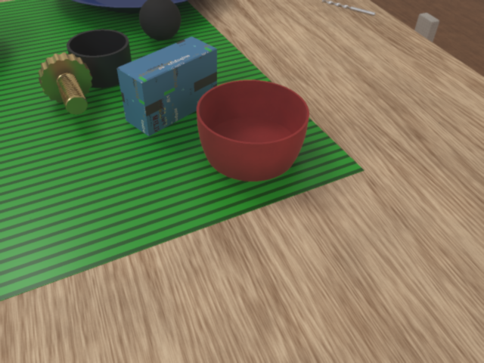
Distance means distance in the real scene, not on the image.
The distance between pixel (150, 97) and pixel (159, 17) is 5 inches.
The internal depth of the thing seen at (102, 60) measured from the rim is 1 inch.
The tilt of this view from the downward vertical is 47 degrees.
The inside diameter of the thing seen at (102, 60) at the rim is 2 inches.
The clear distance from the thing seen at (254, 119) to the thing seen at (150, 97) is 1 inch.
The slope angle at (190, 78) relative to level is 90 degrees.
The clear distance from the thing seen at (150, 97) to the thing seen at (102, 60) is 2 inches.
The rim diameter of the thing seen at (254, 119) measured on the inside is 3 inches.
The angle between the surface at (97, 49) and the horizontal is 89 degrees.
